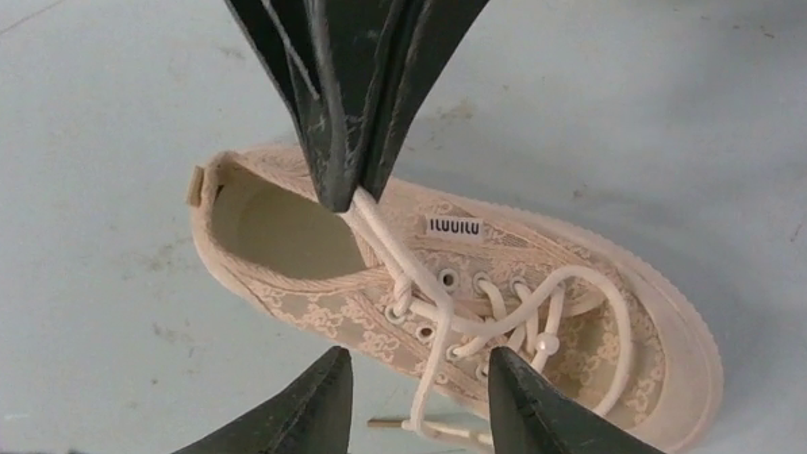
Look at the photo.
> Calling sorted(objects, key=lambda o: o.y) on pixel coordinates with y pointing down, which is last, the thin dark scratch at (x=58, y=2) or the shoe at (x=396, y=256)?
the shoe
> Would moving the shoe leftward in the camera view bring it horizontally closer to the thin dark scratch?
yes
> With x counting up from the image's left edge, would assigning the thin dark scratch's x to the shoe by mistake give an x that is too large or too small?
too small
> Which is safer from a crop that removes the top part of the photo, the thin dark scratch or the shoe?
the shoe
